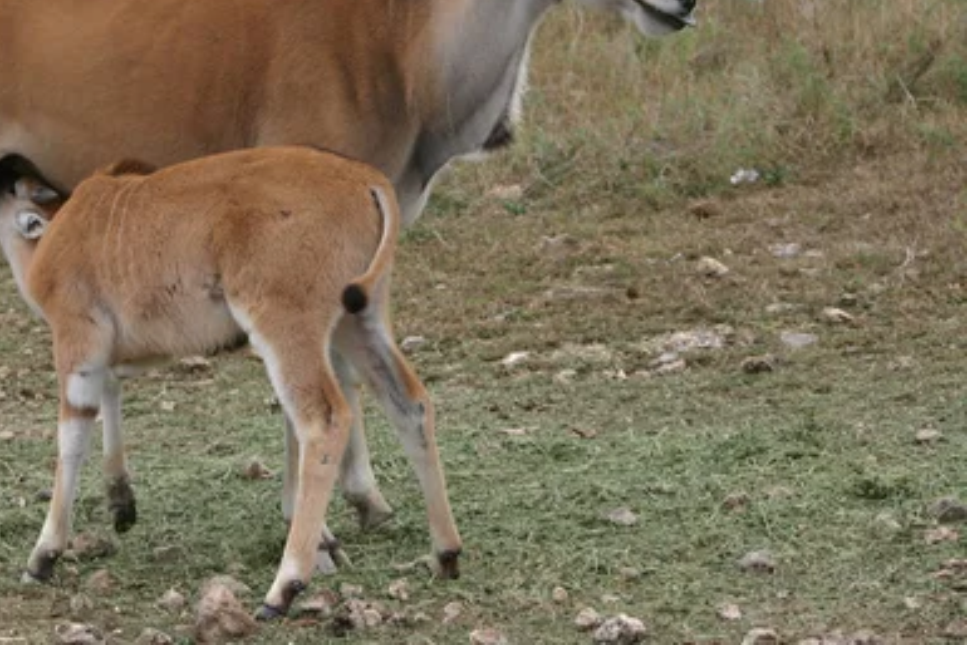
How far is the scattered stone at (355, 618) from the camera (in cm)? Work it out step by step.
Endpoints: (331, 616), (386, 614)
Physical size ≈ 12.8 cm
Size in the image = sqrt((386 - 331)^2 + (616 - 614)^2) = 55 px
Focal length ≈ 5060 px
Distance from the camera = focal length * physical size / size in the image = 5060 * 12.8 / 55 = 1177.6 cm
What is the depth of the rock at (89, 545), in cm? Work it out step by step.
Endpoints: (67, 552), (117, 547)
Physical size ≈ 13.0 cm
Size in the image = sqrt((117 - 67)^2 + (552 - 547)^2) = 50 px
Distance from the camera = focal length * physical size / size in the image = 5060 * 13.0 / 50 = 1315.6 cm
